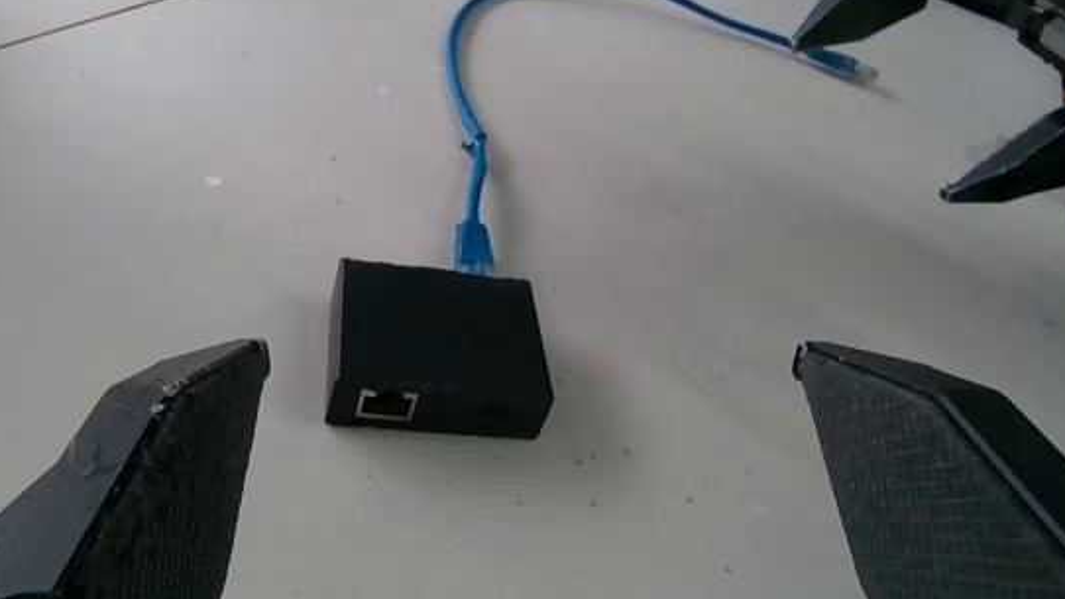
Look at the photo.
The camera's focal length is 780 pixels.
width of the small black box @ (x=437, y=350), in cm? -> Approximately 5.6 cm
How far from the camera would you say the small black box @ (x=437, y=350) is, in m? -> Approximately 0.195 m
